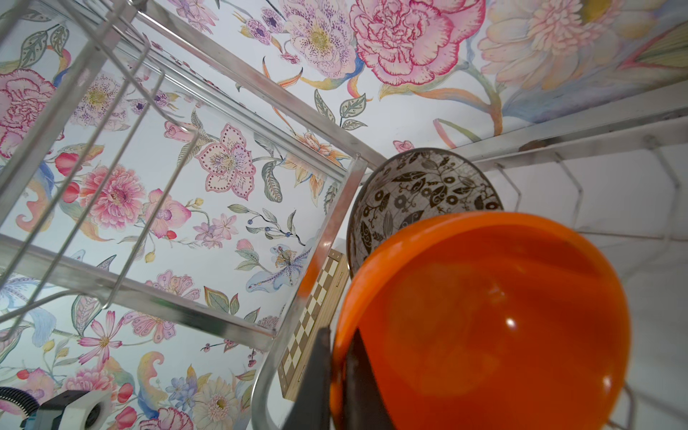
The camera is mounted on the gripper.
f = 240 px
Q: How far away does the spot at pixel <462, 56> sit from the point where this was shot, in inches?
A: 9.7 in
Q: Can you tell if the spot at pixel <209, 406> is more than 18 in away from the camera? Answer yes or no.
A: Yes
Q: how far away is the spot at pixel <479, 108> from the camera in this shot
Use inches.
A: 11.3 in
Q: Is the separation between the spot at pixel <371, 225> and the camera under 5 in? Answer yes or no.
A: No
